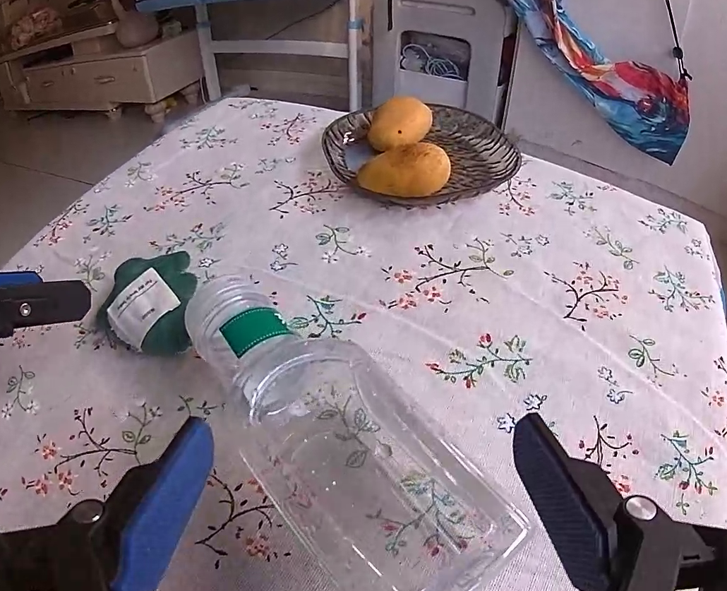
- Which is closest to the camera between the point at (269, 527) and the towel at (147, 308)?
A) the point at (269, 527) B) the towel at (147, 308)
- A)
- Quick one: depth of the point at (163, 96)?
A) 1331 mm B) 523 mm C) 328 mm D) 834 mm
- A)
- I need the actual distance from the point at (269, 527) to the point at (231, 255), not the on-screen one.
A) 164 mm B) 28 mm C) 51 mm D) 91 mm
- A)
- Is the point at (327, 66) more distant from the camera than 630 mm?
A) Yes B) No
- A)
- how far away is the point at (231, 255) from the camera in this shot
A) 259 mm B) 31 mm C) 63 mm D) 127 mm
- A)
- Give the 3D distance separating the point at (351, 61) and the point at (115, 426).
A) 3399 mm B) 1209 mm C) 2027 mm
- B)
